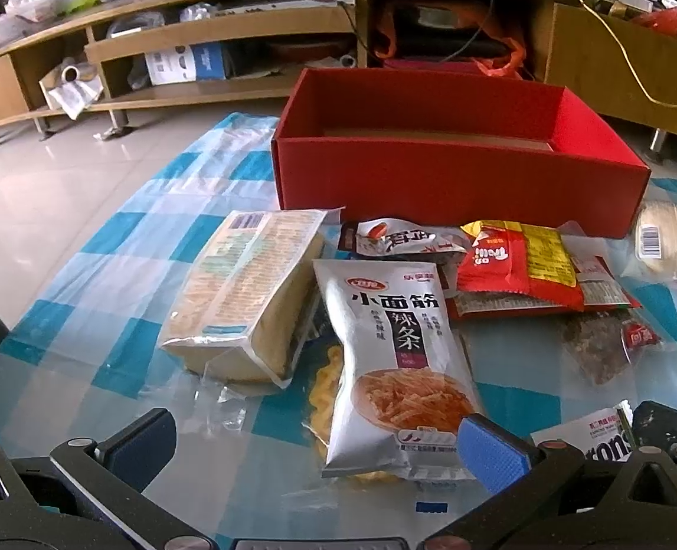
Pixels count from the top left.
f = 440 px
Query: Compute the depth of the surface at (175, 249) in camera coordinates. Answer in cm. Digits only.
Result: 32.2
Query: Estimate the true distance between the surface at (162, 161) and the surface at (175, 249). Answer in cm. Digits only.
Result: 77.7
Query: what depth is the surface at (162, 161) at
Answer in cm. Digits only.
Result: 99.0
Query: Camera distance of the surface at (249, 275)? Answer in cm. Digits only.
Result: 23.1
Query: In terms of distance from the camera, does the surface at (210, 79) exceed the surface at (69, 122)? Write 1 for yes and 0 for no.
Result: 0
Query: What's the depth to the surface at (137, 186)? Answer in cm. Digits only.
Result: 92.4
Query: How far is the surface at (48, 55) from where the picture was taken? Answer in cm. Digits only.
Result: 111.7
